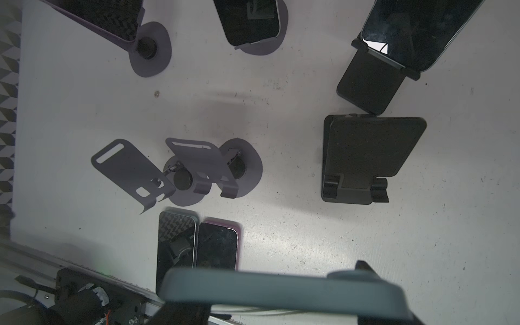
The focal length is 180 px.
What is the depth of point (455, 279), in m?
0.237
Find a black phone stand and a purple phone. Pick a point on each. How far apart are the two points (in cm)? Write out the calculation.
Black phone stand: pixel (372, 78), depth: about 24.6 cm
Purple phone: pixel (219, 233), depth: about 29.2 cm
Difference in the image plane: about 30.4 cm
Depth difference = 29.2 - 24.6 = 4.6 cm
Distance = sqrt(difference in the image plane^2 + depth difference^2) = sqrt(30.4^2 + 4.6^2) = 30.7 cm
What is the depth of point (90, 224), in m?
0.343
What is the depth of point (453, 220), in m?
0.237
